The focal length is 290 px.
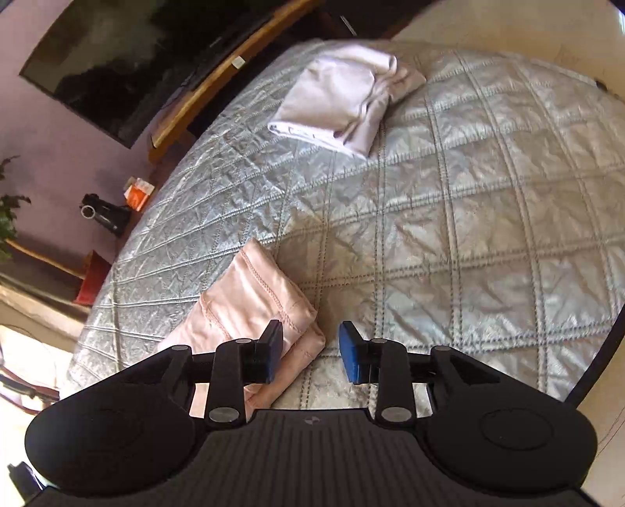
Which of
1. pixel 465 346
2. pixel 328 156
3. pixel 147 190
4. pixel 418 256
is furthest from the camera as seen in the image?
pixel 147 190

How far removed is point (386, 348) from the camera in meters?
0.09

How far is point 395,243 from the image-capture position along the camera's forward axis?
19.1 cm

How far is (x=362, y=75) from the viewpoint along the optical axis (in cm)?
23.4

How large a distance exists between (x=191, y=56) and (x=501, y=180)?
1.15 meters

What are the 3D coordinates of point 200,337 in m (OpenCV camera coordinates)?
(-0.094, 0.064, 0.228)

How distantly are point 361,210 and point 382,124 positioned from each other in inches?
3.79

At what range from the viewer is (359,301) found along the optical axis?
0.627 feet

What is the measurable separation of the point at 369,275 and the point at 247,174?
0.23 metres

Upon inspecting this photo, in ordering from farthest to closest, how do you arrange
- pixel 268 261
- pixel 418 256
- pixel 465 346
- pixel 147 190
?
pixel 147 190 → pixel 268 261 → pixel 418 256 → pixel 465 346

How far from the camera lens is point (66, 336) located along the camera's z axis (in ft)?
3.39

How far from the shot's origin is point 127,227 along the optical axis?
1077 millimetres

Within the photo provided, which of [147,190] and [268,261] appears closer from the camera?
[268,261]

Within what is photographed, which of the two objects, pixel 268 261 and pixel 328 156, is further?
pixel 328 156

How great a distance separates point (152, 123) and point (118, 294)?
973 millimetres

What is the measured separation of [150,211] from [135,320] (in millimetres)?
241

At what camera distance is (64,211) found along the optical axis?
1063 millimetres

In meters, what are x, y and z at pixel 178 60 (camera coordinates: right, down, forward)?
(-0.501, -0.757, 0.817)

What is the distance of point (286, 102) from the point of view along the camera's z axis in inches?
11.85

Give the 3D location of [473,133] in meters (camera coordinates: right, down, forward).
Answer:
(0.124, -0.099, 0.184)

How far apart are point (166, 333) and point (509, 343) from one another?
347 mm

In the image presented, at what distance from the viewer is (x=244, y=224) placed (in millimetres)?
305
